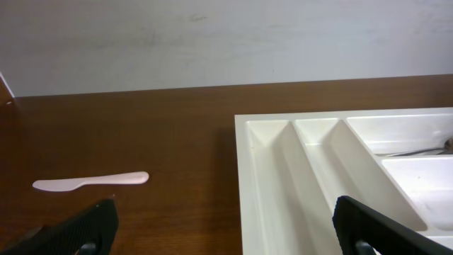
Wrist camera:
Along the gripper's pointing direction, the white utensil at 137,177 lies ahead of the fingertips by 203mm.
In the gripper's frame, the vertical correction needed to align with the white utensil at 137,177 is 144mm down.
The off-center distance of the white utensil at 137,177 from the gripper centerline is 133mm left.
